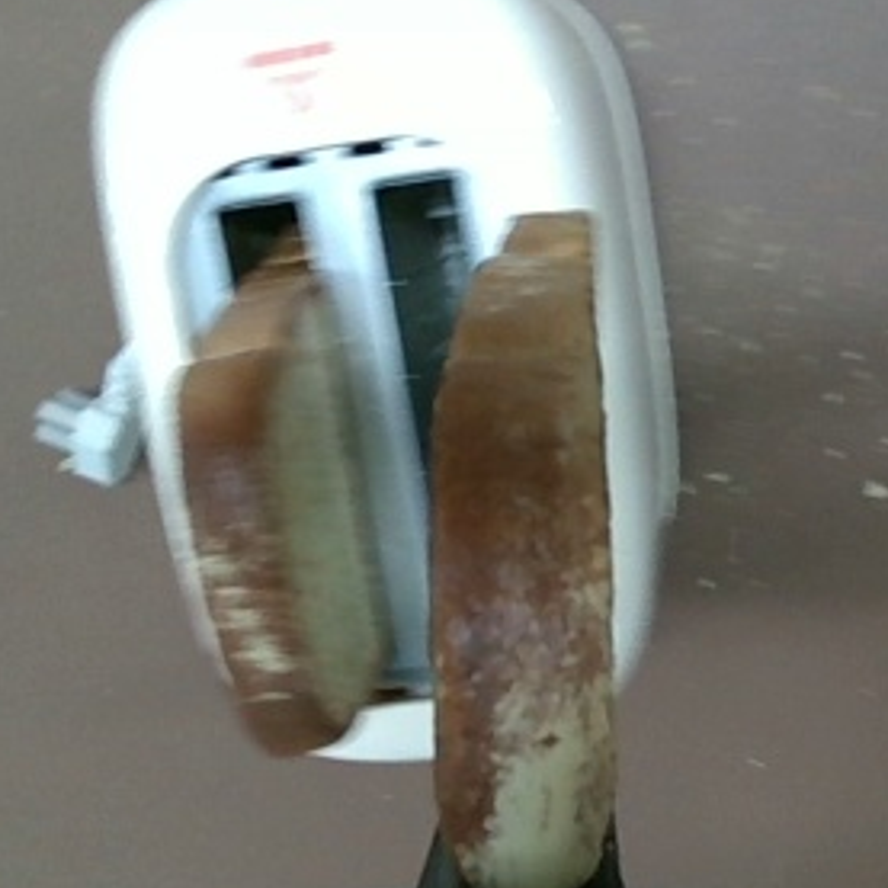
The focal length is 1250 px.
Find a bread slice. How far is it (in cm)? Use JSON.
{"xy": [267, 437], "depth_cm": 26.0}
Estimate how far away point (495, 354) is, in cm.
12.9
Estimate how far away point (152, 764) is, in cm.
53.0
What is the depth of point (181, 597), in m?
0.513
